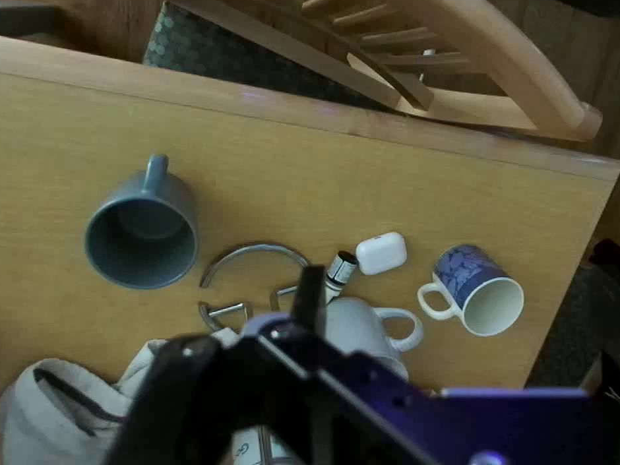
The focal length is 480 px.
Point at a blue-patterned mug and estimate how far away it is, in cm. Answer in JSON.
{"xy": [468, 283], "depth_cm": 54.6}
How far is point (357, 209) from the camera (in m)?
0.554
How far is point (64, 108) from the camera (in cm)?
42.9
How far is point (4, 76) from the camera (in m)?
0.406
